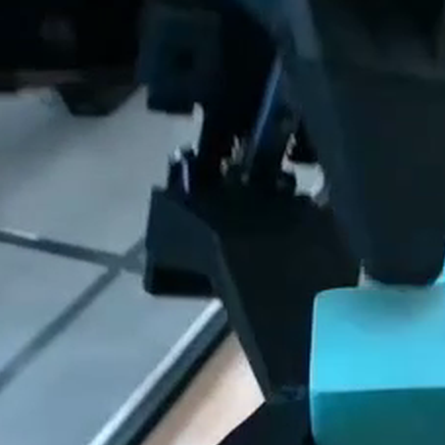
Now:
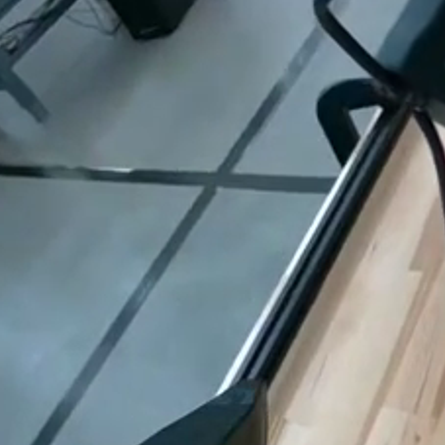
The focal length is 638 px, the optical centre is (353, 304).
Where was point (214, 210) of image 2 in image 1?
[113, 292]
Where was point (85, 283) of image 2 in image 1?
out of view
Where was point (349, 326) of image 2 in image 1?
[206, 431]
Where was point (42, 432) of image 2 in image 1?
out of view
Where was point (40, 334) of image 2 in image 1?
out of view
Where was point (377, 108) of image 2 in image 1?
hidden
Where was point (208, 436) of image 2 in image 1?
on the gripper
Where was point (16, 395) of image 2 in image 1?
out of view
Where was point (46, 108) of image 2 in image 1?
out of view
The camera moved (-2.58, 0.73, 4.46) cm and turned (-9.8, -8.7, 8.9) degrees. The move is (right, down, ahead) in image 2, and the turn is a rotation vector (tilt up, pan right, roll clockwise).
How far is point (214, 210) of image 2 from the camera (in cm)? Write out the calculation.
Same point in image 1: (113, 292)
Lens distortion: small
Without the rotation = (113, 292) rotated by (9.8, 8.7, -8.9) degrees = (209, 214)
Shift in x = 209 - 214 = -5 px, too small to triangulate
Depth: about 221.8 cm
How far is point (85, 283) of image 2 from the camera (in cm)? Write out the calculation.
Same point in image 1: out of view, so can't triangulate
Depth: about 224.2 cm
